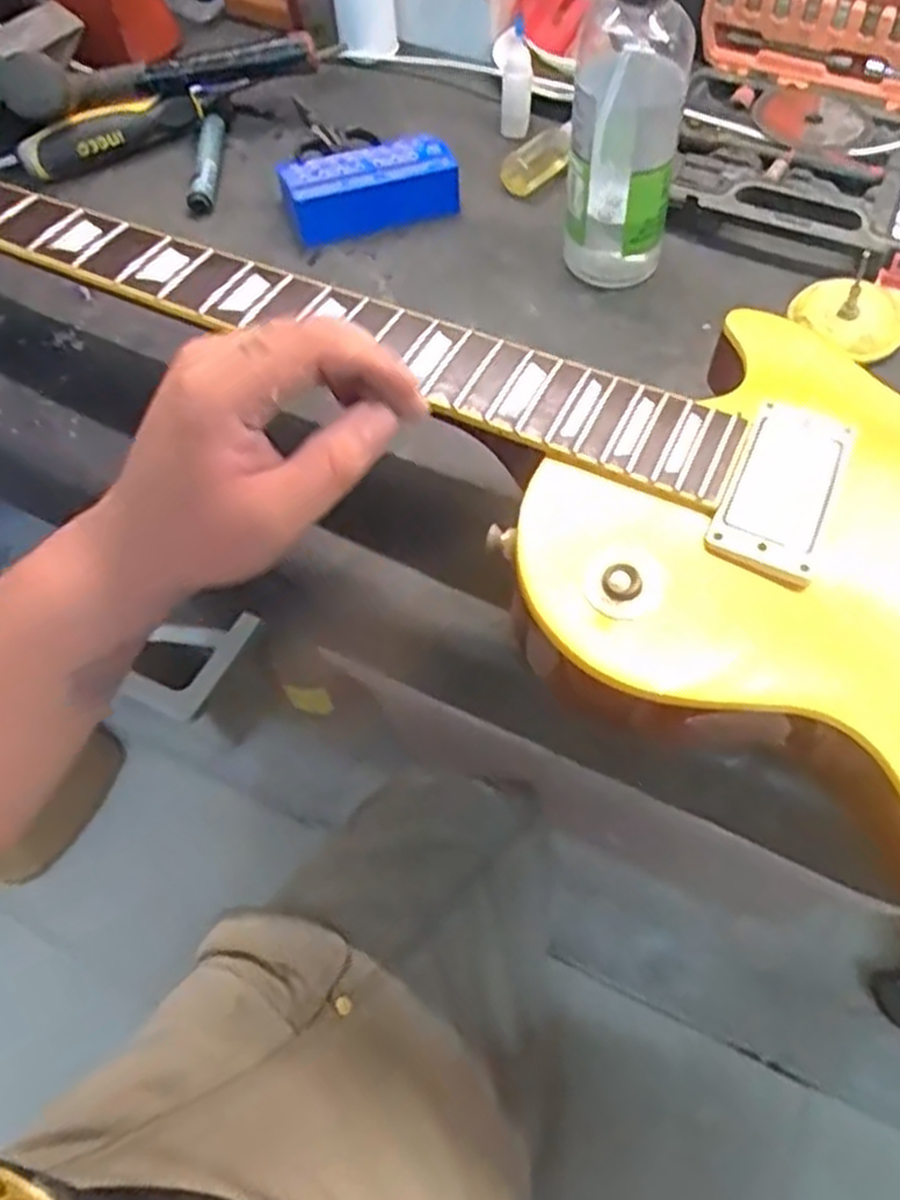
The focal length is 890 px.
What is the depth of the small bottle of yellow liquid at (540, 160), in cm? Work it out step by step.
Opposite edges: (500, 181), (571, 130)
True size: about 6.5 cm
Size in pixels = sqrt((571 - 500)^2 + (181 - 130)^2) = 87 px
Distance = focal length * true size / size in pixels = 890 * 6.5 / 87 = 66.5 cm
